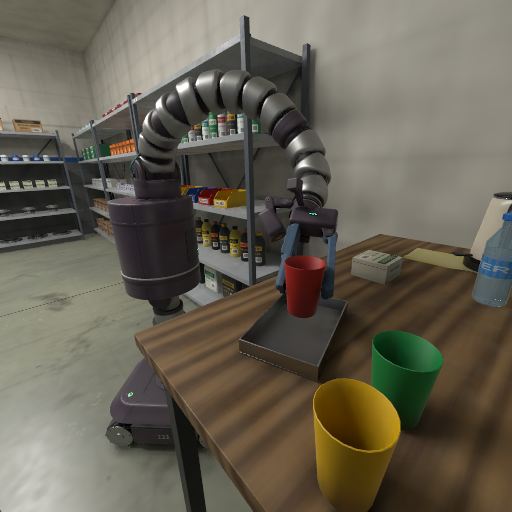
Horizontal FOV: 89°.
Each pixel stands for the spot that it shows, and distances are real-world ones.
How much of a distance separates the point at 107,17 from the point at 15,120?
186.9 centimetres

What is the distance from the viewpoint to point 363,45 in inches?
45.58

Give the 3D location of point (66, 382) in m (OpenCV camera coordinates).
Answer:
(-1.054, 0.704, 1.437)

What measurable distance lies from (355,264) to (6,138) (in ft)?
17.500

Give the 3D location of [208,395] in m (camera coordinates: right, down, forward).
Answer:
(-0.068, 0.201, 0.372)

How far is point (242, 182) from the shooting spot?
2.003 meters

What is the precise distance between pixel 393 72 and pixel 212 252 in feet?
4.814

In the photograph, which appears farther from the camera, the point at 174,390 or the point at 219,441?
the point at 174,390

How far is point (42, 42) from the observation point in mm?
3784

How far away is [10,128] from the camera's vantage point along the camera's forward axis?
12.562ft

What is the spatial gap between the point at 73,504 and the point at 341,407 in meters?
1.206

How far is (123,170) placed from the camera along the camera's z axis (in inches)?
161.59

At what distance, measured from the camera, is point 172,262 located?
0.901 m

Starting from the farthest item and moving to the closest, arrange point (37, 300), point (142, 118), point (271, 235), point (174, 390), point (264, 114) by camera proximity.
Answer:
point (142, 118) > point (37, 300) > point (264, 114) > point (271, 235) > point (174, 390)

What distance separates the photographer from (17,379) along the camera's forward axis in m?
1.467

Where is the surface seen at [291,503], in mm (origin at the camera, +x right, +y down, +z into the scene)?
(34, 240, 251)

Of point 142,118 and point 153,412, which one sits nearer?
point 153,412

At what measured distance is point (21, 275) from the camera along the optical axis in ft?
9.665

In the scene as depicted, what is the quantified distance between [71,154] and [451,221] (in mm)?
5368

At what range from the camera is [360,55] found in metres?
1.176

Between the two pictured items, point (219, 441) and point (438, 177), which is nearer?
point (219, 441)

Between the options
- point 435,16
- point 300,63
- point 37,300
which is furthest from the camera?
point 37,300

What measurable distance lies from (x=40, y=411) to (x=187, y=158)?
6.991 ft
